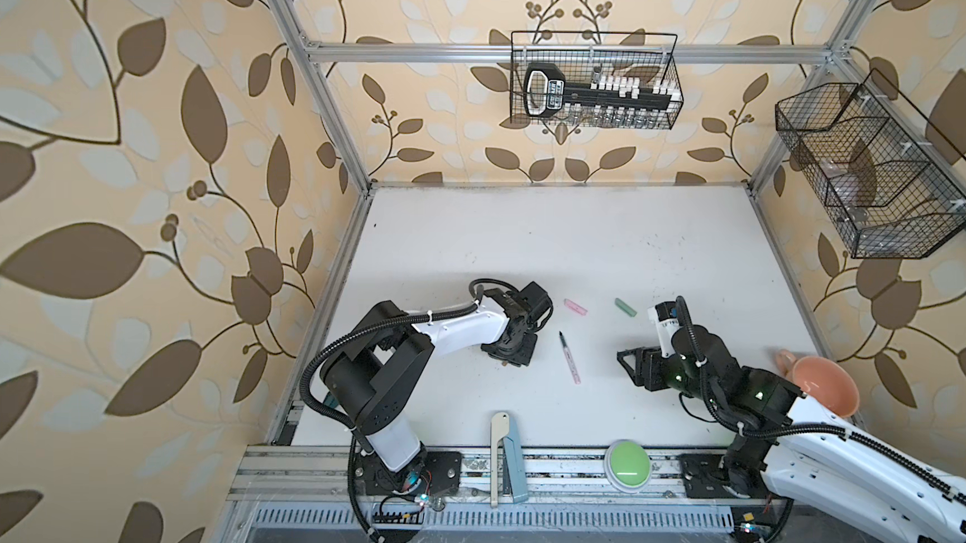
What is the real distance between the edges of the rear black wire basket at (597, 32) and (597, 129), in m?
0.228
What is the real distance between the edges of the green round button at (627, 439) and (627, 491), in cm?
8.6
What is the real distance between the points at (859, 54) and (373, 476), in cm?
128.4
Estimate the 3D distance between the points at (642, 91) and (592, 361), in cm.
57.1
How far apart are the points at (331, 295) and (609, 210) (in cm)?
77.7
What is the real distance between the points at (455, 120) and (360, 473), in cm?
81.3
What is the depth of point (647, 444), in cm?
78.8
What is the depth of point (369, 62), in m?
0.967
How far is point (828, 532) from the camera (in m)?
0.700
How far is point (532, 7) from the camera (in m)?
0.872
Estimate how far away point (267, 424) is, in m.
0.853
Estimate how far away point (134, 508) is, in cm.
56.8
